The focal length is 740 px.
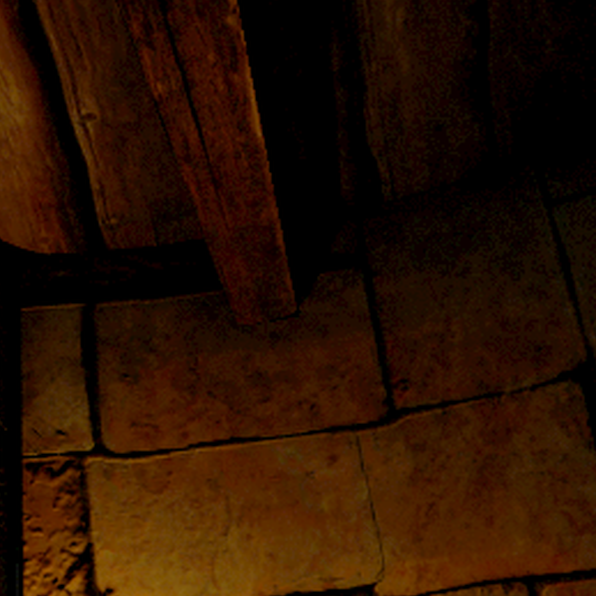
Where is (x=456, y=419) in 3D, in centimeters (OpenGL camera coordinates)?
(53, -43, -257)

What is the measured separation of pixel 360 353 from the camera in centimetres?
275

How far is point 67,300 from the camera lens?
9.36 ft

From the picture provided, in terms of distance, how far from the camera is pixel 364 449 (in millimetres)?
2567

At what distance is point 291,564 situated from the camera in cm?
237

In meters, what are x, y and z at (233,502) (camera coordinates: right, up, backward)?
(-0.22, -0.72, -2.48)

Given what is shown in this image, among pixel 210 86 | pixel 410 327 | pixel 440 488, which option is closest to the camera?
pixel 210 86

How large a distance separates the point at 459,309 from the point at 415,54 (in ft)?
2.75

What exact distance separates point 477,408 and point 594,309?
49 centimetres

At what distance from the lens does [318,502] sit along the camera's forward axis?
248 cm

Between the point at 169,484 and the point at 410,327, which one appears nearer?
the point at 169,484

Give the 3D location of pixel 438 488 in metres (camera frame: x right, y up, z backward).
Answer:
(0.46, -0.65, -2.46)

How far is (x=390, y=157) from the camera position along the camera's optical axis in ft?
9.29

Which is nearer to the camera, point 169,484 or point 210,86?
point 210,86

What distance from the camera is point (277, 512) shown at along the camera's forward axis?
8.10 feet

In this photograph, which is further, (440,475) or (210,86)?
(440,475)

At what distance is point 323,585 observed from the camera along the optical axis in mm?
2339

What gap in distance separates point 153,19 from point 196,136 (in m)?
0.35

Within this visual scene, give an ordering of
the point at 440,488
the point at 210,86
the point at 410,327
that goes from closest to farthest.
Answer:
1. the point at 210,86
2. the point at 440,488
3. the point at 410,327

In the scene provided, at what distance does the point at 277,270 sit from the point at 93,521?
107 cm

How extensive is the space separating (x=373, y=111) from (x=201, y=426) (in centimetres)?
118

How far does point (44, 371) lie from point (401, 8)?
5.36 feet

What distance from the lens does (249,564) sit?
237 centimetres
